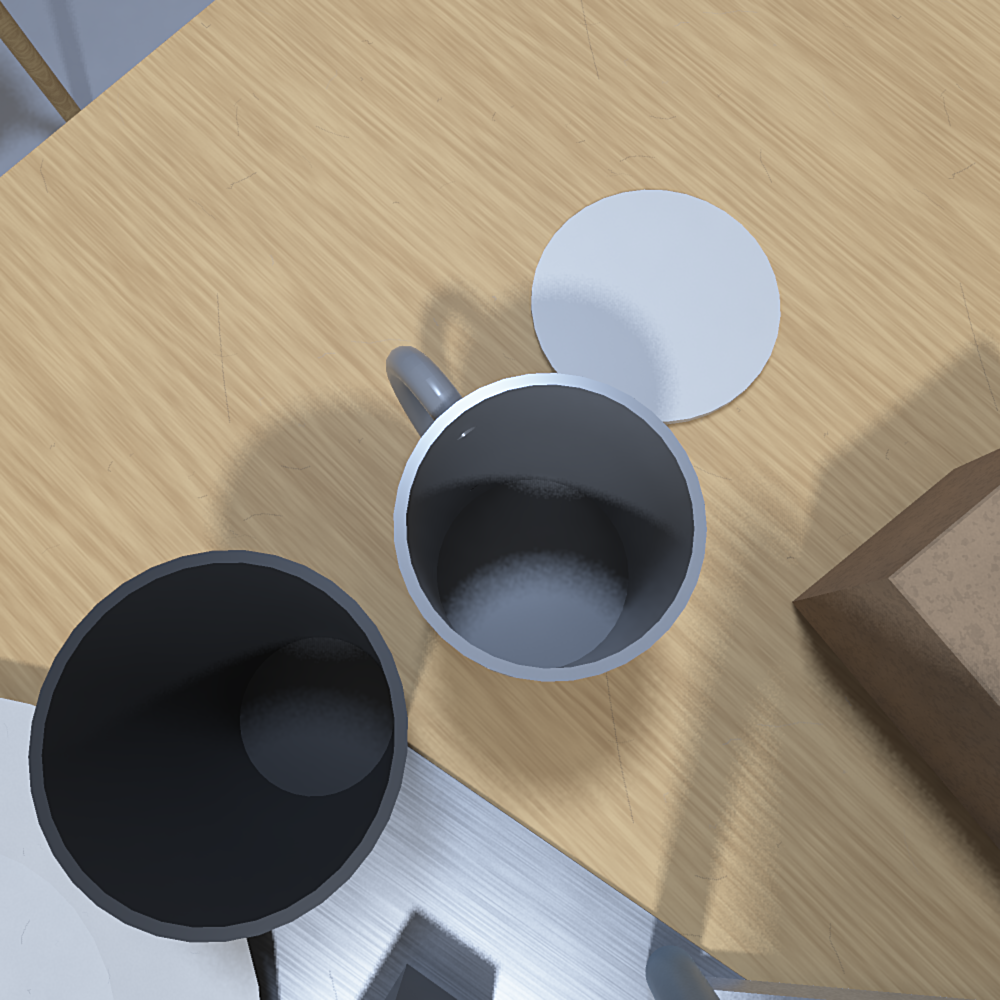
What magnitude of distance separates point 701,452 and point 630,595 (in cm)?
6.5

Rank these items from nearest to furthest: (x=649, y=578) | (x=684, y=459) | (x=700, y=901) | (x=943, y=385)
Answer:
1. (x=684, y=459)
2. (x=649, y=578)
3. (x=700, y=901)
4. (x=943, y=385)

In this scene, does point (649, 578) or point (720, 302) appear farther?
point (720, 302)

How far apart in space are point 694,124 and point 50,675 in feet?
1.01

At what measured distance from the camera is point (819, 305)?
0.33 metres

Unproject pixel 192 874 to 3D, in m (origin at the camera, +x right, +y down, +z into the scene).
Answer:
(-0.076, 0.092, 0.206)

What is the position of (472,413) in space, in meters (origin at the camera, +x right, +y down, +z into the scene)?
(-0.007, -0.022, 0.213)

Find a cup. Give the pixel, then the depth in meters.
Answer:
(218,746), 0.271 meters

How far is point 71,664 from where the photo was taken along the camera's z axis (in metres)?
0.19

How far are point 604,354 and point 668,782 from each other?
158 millimetres

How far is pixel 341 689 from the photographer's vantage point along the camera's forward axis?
0.960ft

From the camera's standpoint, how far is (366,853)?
183 mm

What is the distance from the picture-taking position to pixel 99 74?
1293 mm

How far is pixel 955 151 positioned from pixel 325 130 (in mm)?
259

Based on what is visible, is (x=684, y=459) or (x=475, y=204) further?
(x=475, y=204)

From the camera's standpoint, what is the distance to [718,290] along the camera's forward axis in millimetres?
326

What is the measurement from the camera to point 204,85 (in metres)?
0.35

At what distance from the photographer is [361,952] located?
279 mm
